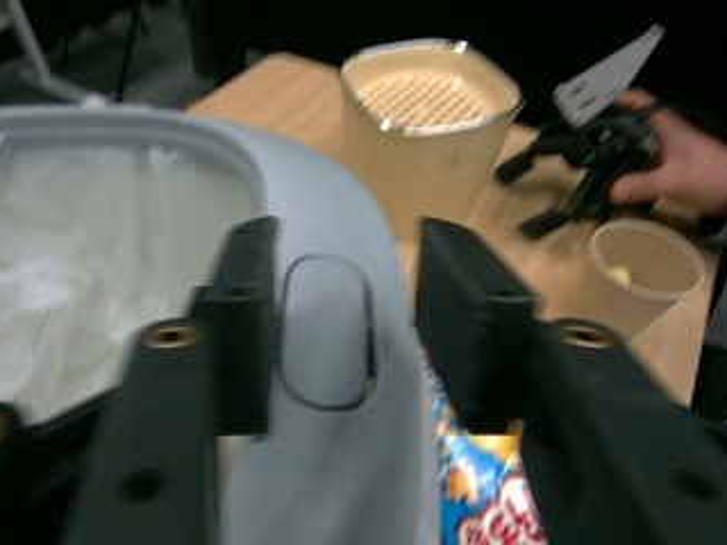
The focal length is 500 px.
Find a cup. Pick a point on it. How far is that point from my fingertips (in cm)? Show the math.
Where the fingertips would meet: pixel (357, 281), depth ≈ 11.2 cm
Cup: pixel (432, 101), depth ≈ 45.3 cm
Ahead = object depth - fingertip depth = 45.3 - 11.2 = 34.1 cm
Right of the fingertips ≈ 10.0 cm
Down from the fingertips ≈ -16.0 cm
Total distance = √(ahead² + right² + down²) = √(34.1² + 10.0² + (-16.0)²) = 39.0 cm
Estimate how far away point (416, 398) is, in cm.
10.5
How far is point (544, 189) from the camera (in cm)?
53.2
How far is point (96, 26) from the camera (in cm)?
233.0
